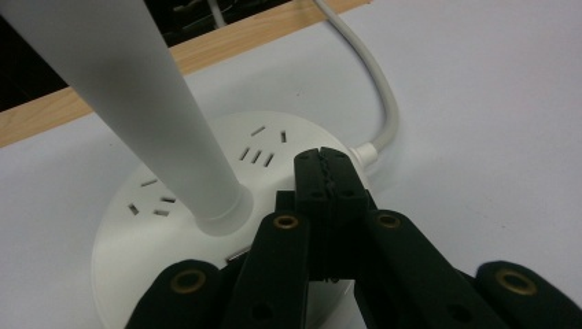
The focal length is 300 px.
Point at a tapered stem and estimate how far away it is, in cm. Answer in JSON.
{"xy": [137, 88], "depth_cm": 6.6}
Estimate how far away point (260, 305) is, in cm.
4.8
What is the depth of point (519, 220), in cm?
12.8
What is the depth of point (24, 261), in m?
0.161
